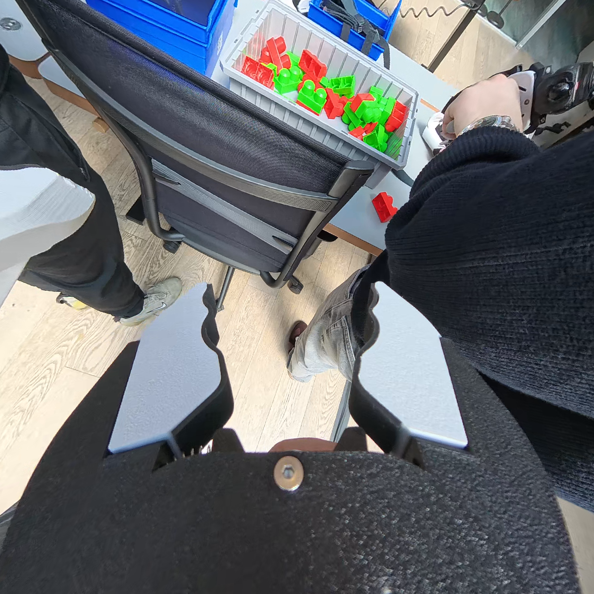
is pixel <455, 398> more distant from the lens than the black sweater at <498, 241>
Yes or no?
no
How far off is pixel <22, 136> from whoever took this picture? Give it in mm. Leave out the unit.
294
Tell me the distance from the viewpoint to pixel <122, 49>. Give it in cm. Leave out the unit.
28.0
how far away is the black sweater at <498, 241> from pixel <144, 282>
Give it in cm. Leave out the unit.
125.4
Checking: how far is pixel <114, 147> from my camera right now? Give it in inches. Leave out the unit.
48.2
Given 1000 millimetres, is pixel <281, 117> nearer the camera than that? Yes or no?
yes
